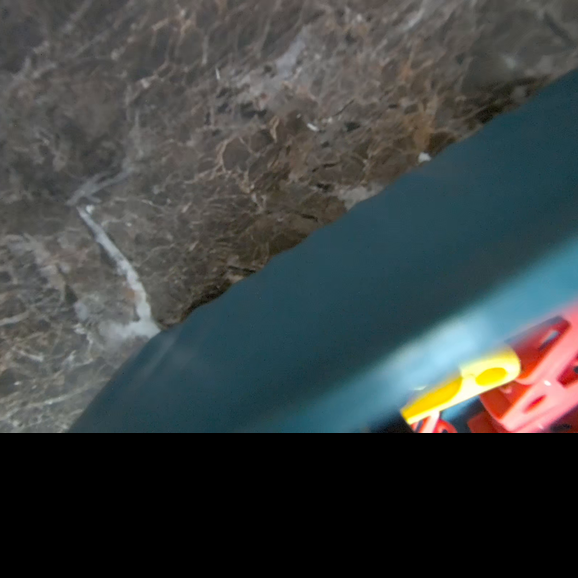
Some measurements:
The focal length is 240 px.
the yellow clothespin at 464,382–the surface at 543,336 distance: 4 cm.
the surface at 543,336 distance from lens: 9 cm.
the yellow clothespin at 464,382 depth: 9 cm.
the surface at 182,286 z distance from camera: 9 cm.
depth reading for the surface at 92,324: 10 cm.
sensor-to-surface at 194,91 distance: 7 cm.
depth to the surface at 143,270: 9 cm.
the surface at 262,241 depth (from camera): 9 cm.
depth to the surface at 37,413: 11 cm.
